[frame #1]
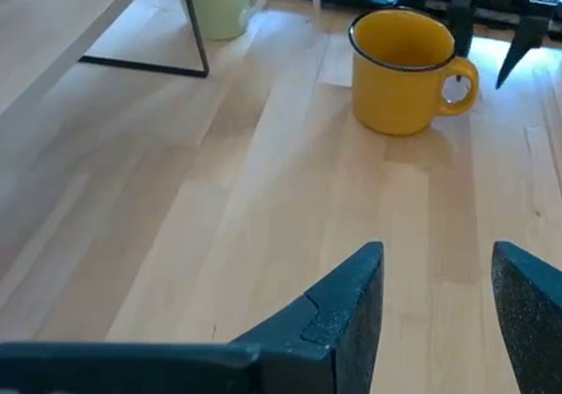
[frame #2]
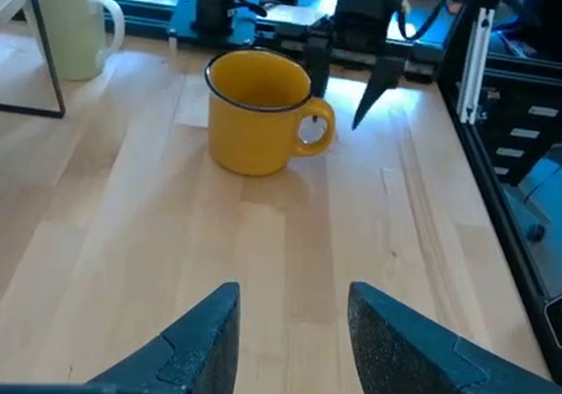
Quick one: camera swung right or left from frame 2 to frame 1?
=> left
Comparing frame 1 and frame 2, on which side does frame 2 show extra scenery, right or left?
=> right
